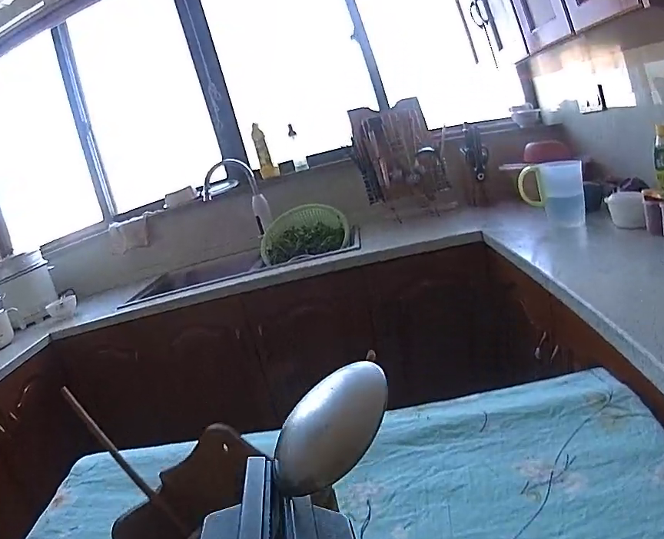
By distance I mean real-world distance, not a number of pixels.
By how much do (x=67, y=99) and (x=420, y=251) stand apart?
174.4 cm

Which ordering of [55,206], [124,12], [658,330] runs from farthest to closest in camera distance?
[55,206], [124,12], [658,330]

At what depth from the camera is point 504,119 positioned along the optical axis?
5.899ft

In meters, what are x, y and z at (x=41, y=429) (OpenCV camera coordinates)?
(-0.893, 0.472, 1.197)

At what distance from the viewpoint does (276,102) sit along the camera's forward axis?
6.137 feet

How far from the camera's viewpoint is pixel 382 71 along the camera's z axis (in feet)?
6.010

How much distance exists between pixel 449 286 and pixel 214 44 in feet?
4.563

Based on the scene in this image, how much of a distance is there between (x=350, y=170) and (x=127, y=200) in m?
1.015

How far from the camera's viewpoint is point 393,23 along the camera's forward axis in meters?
1.781

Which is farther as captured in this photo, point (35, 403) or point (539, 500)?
point (35, 403)

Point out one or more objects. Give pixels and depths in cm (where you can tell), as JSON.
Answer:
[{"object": "chopstick", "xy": [112, 448]}, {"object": "grey counter", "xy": [644, 282], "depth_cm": 65.2}, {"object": "teal floral cloth", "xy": [567, 513], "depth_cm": 34.0}, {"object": "sink", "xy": [214, 275]}, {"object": "brown wooden holder", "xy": [175, 505], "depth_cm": 29.6}, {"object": "metal spoon", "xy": [333, 428], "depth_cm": 10.0}]

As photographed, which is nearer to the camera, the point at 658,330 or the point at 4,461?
the point at 658,330

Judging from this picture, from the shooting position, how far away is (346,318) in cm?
132.3

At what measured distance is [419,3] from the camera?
174.9cm

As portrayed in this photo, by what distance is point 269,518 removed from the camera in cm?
8.8

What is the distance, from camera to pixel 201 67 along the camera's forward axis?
6.012 feet

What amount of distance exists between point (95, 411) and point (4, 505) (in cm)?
51.0

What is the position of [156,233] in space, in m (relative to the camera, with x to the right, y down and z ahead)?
(-0.704, -0.159, 1.830)
